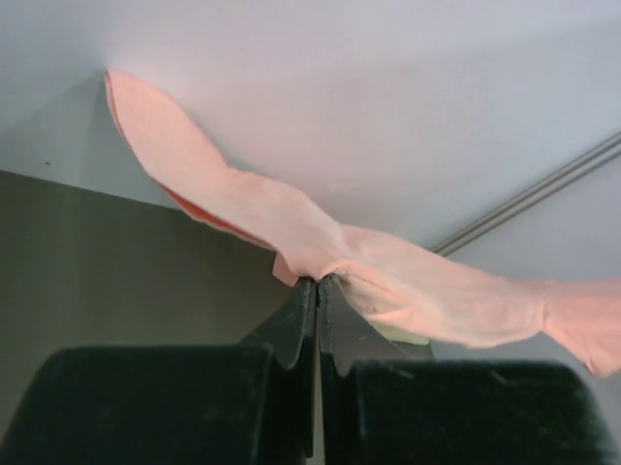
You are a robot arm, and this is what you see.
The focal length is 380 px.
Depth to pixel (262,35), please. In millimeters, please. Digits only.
433
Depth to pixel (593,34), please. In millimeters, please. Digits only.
508
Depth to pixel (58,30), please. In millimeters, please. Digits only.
393
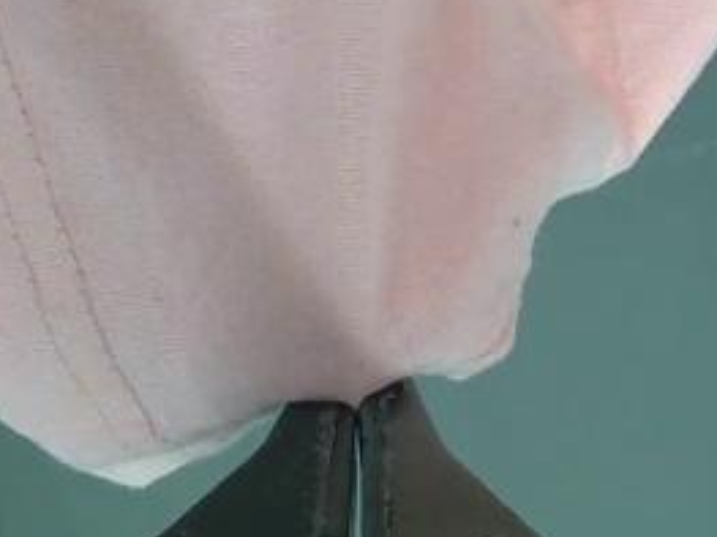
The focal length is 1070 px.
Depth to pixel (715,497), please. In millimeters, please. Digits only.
273
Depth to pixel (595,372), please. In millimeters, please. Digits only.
251
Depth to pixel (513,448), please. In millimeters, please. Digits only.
260
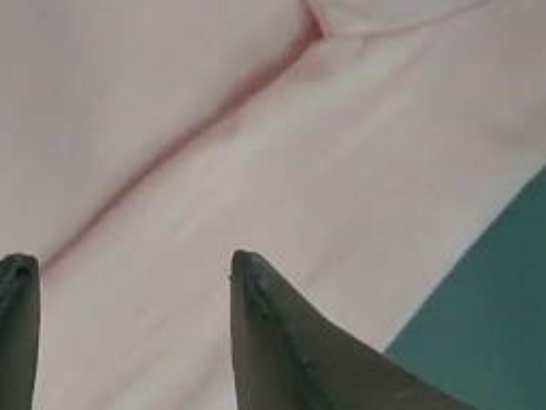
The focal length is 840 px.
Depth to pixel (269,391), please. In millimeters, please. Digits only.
107
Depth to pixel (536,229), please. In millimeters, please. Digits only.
332
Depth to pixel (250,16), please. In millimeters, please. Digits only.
256
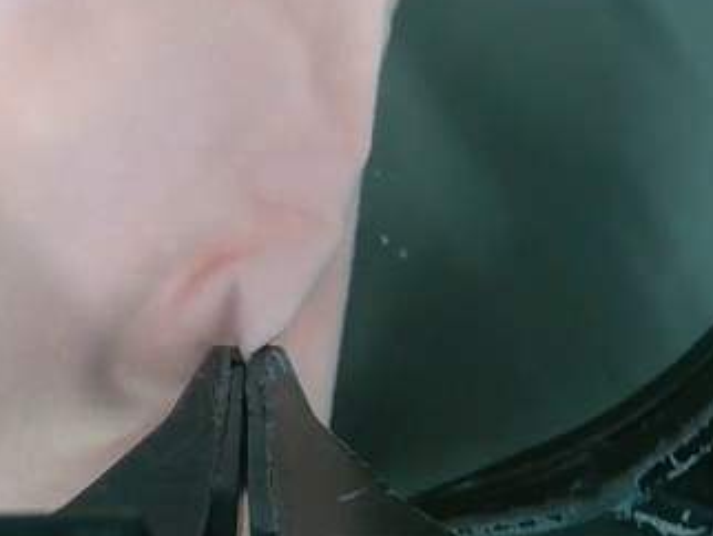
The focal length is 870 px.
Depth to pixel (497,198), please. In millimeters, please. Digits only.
200
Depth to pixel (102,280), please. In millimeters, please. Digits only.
164
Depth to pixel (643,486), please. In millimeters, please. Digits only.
127
